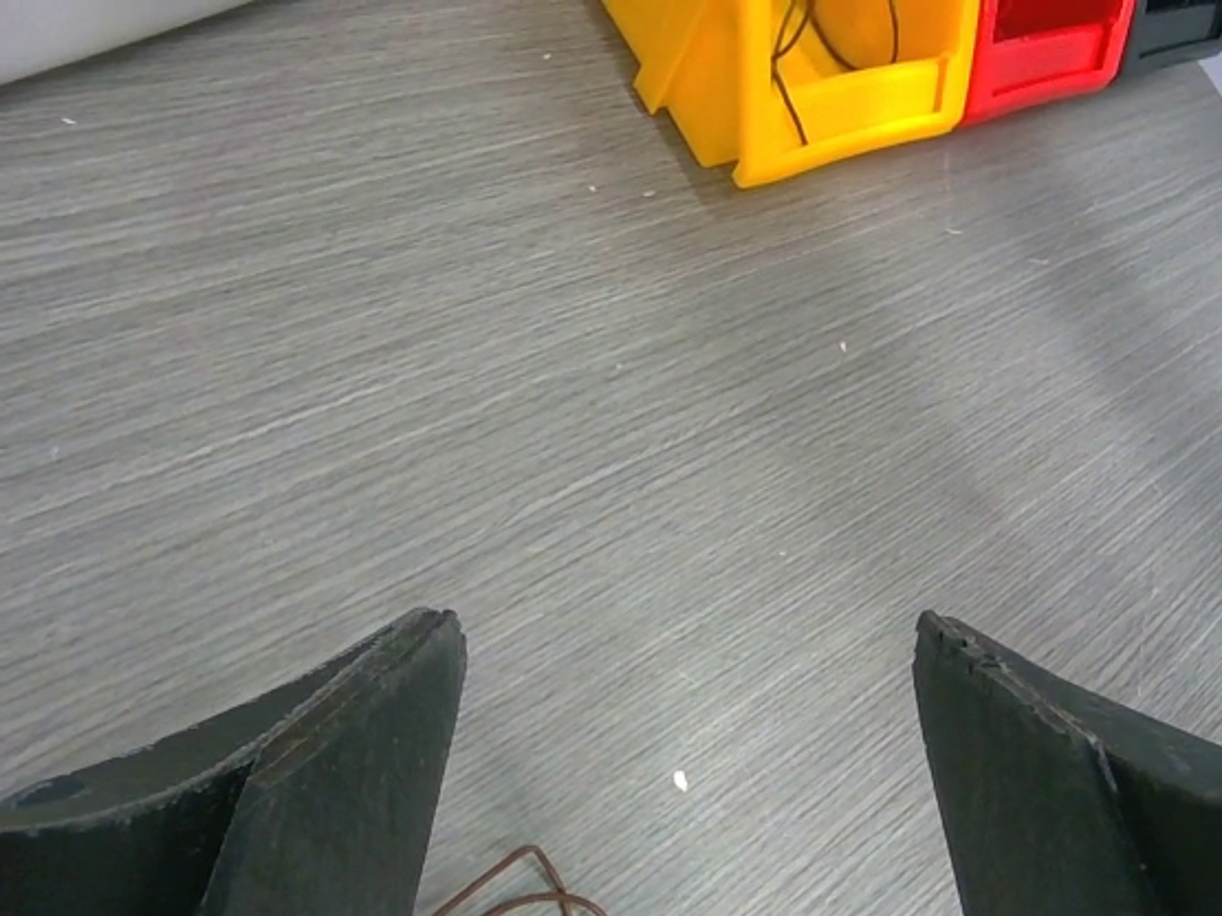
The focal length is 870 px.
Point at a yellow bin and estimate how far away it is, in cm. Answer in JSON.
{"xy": [776, 86], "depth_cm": 28.4}
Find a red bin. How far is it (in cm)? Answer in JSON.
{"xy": [1044, 49], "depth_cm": 36.8}
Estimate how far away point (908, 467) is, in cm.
31.9
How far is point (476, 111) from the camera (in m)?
0.292
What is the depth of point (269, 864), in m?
0.083
